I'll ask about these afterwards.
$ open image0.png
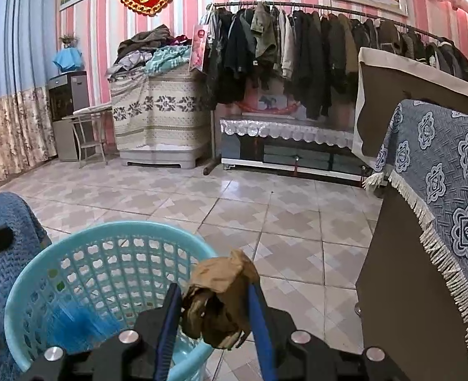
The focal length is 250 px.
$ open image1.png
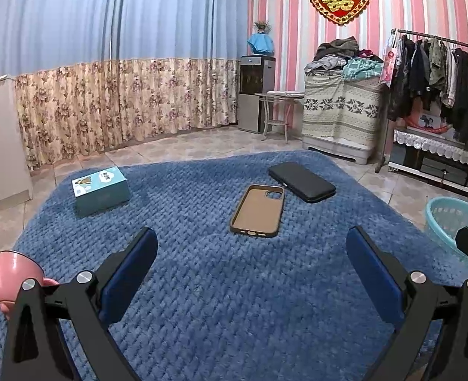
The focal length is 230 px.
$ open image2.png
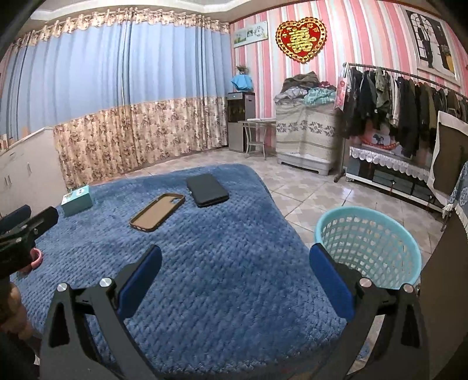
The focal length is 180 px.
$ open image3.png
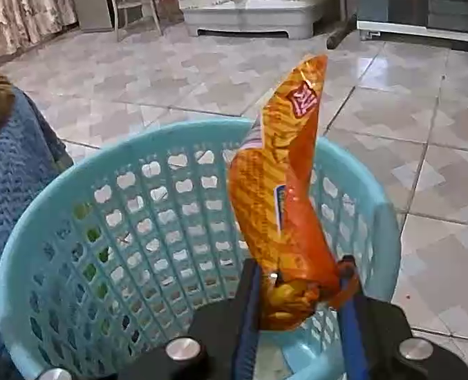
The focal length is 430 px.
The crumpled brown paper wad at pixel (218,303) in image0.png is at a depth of 0.11 m.
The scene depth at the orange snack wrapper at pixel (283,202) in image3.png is 0.12 m.
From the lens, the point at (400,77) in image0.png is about 1.22 m away.
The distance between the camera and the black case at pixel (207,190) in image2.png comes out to 0.45 m.
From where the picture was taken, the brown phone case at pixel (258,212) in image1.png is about 0.40 m away.
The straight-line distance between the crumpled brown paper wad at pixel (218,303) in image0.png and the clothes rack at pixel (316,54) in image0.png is 1.70 m.
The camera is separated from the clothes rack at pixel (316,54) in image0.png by 1.42 m.
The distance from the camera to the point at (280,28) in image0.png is 1.45 m.
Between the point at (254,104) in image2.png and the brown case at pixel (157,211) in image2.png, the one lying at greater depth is the point at (254,104) in image2.png.
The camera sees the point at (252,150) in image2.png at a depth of 2.86 m.
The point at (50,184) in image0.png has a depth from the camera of 1.84 m.
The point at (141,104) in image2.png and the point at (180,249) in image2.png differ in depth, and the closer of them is the point at (180,249) in image2.png.
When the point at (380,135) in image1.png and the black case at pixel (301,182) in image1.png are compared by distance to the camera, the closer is the black case at pixel (301,182) in image1.png.
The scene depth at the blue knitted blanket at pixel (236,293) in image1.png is 0.25 m.
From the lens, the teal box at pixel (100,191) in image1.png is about 0.37 m away.
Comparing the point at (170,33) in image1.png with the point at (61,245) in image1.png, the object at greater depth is the point at (170,33) in image1.png.
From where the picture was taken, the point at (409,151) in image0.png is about 0.48 m away.
